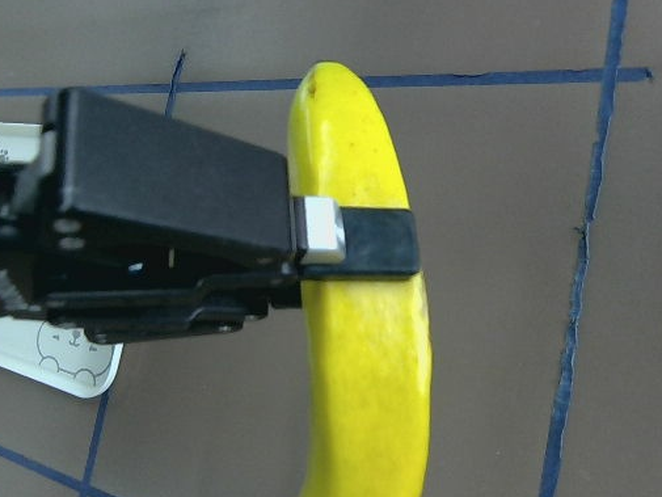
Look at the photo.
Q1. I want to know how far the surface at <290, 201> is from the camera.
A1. Roughly 0.161 metres

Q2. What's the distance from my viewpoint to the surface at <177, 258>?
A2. Roughly 0.158 metres

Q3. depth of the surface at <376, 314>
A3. Roughly 0.180 metres

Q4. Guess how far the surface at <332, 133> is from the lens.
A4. Roughly 0.193 metres

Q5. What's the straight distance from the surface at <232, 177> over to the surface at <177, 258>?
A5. Roughly 0.027 metres

